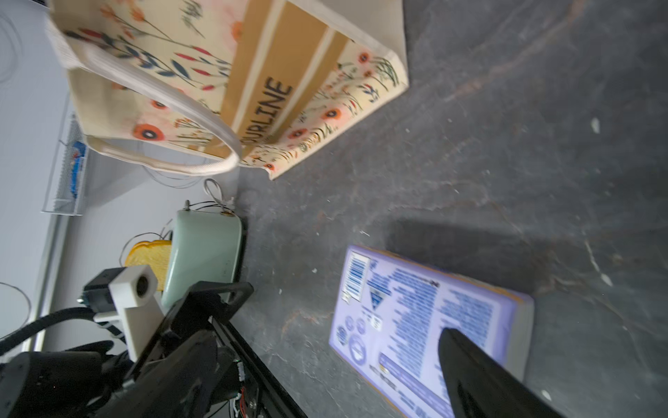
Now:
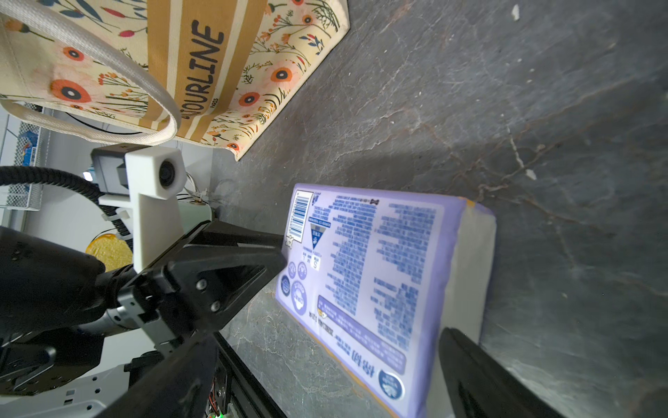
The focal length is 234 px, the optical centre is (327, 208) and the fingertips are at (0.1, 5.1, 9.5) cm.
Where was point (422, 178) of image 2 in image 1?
[488, 252]
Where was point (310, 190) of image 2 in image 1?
[367, 255]
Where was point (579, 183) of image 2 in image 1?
[656, 300]
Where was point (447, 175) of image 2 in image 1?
[516, 257]
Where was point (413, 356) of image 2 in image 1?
out of view
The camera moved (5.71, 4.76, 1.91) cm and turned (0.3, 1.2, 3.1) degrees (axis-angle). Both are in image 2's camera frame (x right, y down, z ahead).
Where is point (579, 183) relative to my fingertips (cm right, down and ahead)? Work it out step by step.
Match in image 1: (656, 300)
Lens distortion: small, but non-square pixels can throw off triangulation
Depth ≈ 10.8 cm
Right of the camera = (x − centre x) × depth / focal length = (579 − 327) × 10.8 / 234 = 11.6 cm
Down from the camera = (y − centre y) × depth / focal length = (183 − 208) × 10.8 / 234 = -1.2 cm
Offset = (right, down, depth) − fingertips = (11.6, -1.2, 10.8) − (0.1, 5.1, 9.5) = (11.5, -6.3, 1.3) cm
Between the fingers? no
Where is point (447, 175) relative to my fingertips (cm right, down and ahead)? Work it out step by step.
Match in image 1: (516, 257)
Lens distortion: small, but non-square pixels can throw off triangulation
Depth ≈ 15.6 cm
Right of the camera = (x − centre x) × depth / focal length = (447 − 327) × 15.6 / 234 = 8.0 cm
Down from the camera = (y − centre y) × depth / focal length = (175 − 208) × 15.6 / 234 = -2.2 cm
Offset = (right, down, depth) − fingertips = (8.0, -2.2, 15.6) − (0.1, 5.1, 9.5) = (7.9, -7.3, 6.1) cm
Between the fingers? no
